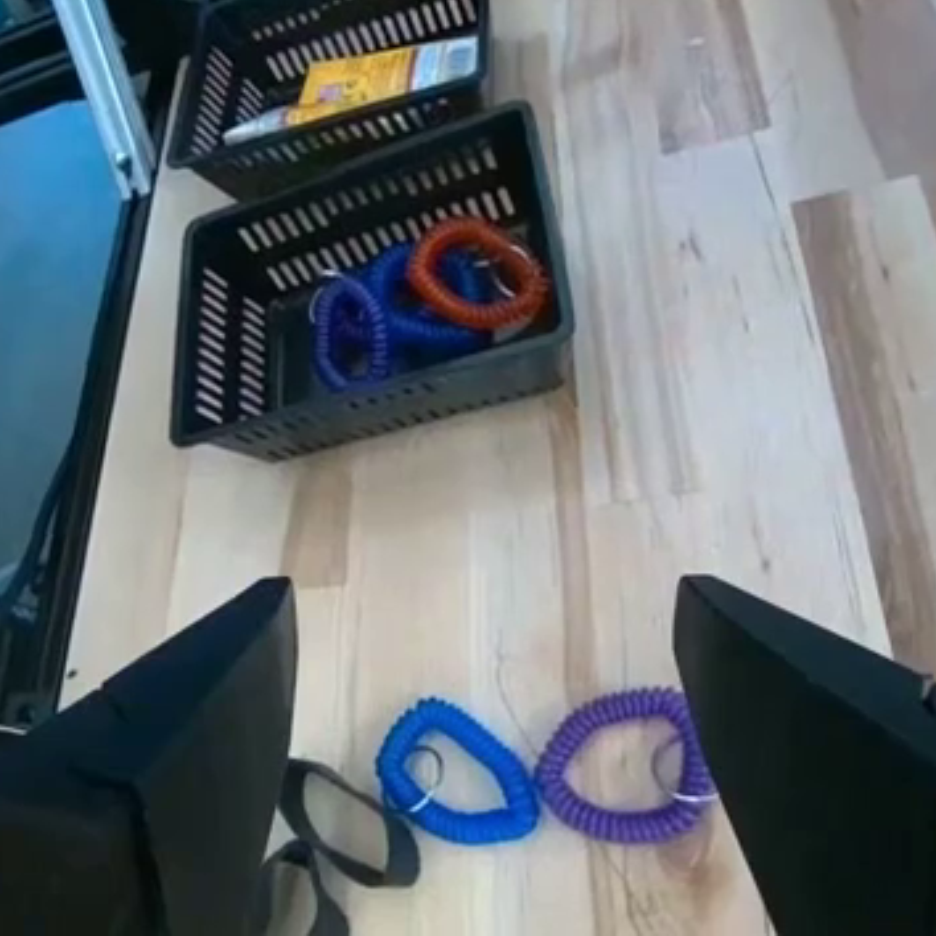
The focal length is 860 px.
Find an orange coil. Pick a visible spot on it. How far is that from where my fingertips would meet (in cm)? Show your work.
Where the fingertips would meet: pixel (504, 607), depth ≈ 10.9 cm
Orange coil: pixel (461, 234), depth ≈ 35.4 cm
Ahead = object depth - fingertip depth = 35.4 - 10.9 = 24.5 cm
Right of the fingertips ≈ 0.6 cm
Down from the fingertips ≈ -11.2 cm
Total distance = √(ahead² + right² + down²) = √(24.5² + 0.6² + (-11.2)²) = 26.9 cm
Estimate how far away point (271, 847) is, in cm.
30.0
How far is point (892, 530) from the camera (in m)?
0.267
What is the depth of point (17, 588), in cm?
37.3
